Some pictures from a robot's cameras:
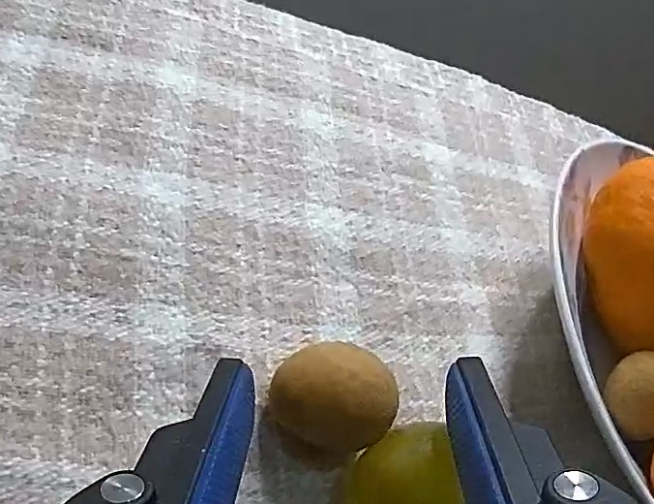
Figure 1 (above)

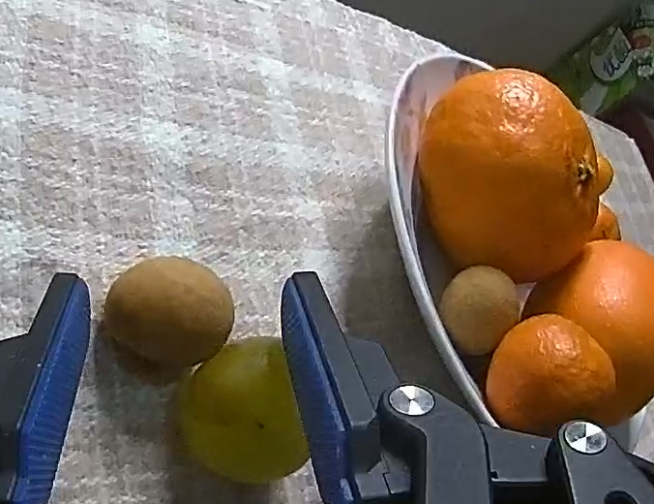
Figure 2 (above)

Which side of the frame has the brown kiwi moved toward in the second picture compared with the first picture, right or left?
Left.
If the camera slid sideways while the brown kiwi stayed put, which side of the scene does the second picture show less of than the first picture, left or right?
Left.
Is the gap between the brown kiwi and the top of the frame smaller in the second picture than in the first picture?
Yes.
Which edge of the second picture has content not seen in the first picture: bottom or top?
Bottom.
